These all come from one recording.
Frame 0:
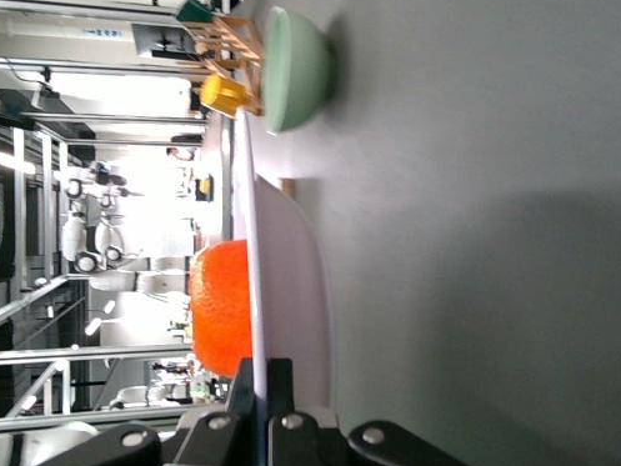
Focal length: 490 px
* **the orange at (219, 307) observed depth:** 19.7 centimeters
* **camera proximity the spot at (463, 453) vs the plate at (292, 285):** the plate at (292, 285)
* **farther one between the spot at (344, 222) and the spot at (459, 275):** the spot at (344, 222)
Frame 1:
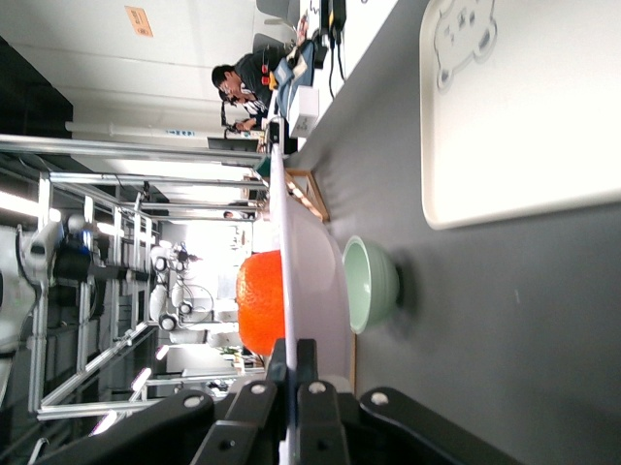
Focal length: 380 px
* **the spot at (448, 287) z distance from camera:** 41.1 centimeters
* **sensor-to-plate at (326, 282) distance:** 17.2 centimeters
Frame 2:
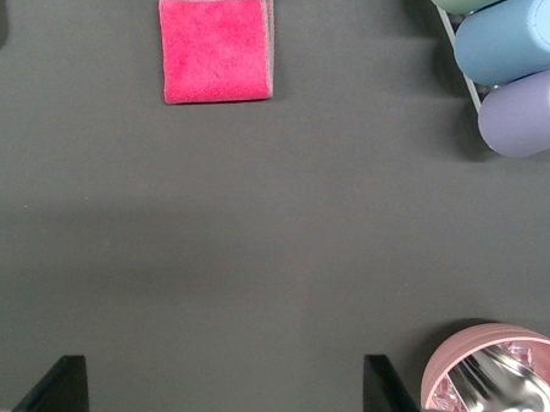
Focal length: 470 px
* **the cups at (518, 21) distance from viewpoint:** 39.2 centimeters
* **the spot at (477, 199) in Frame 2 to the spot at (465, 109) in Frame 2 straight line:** 11.0 centimeters
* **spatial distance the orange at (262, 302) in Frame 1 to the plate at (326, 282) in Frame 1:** 4.2 centimeters
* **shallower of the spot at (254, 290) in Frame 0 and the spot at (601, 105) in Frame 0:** the spot at (254, 290) in Frame 0
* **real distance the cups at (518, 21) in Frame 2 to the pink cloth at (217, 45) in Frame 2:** 28.5 centimeters
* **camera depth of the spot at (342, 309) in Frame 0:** 47.9 centimeters
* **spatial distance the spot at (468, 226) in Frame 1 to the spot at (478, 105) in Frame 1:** 11.9 centimeters
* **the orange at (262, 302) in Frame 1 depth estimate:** 19.6 centimeters
